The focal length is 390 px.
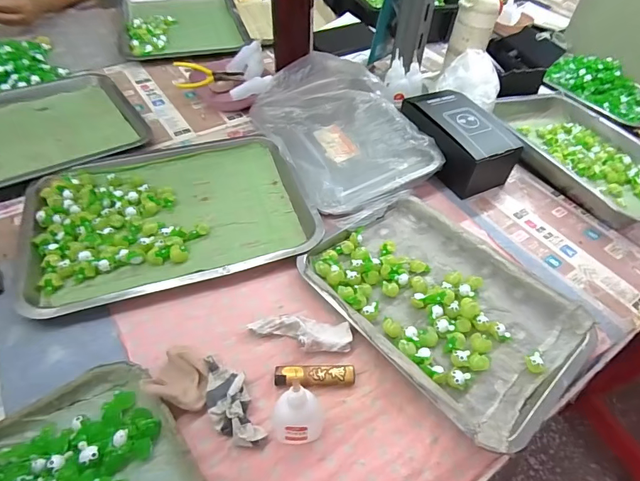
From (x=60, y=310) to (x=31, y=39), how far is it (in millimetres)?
720

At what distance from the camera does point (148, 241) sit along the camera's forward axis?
0.51 metres

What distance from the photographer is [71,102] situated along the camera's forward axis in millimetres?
724

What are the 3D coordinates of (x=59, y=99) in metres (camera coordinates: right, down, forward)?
(-0.453, -0.244, 0.729)

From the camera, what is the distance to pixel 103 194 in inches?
22.14

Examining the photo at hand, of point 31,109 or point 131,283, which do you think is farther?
point 31,109

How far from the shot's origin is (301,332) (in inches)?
16.31

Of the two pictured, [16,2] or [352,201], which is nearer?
[352,201]

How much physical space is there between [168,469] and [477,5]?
79.1cm

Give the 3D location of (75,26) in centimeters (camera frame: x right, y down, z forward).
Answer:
(-53.3, -46.7, 91.8)

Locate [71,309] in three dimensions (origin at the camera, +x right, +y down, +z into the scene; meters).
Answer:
(-0.261, 0.074, 0.431)

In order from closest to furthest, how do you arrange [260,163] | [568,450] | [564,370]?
1. [564,370]
2. [260,163]
3. [568,450]

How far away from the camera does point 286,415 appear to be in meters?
0.33

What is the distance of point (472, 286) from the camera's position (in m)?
0.47

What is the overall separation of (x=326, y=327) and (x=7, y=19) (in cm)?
90.6

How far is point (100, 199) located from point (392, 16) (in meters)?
0.58

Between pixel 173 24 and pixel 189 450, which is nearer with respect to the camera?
pixel 189 450

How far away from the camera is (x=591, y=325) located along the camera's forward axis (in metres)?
0.42

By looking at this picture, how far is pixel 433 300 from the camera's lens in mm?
444

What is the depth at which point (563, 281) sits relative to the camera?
483 mm

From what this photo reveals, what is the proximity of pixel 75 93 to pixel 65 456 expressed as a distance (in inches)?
24.96

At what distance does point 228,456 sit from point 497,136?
0.54m

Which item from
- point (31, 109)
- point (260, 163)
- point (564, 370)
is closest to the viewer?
point (564, 370)
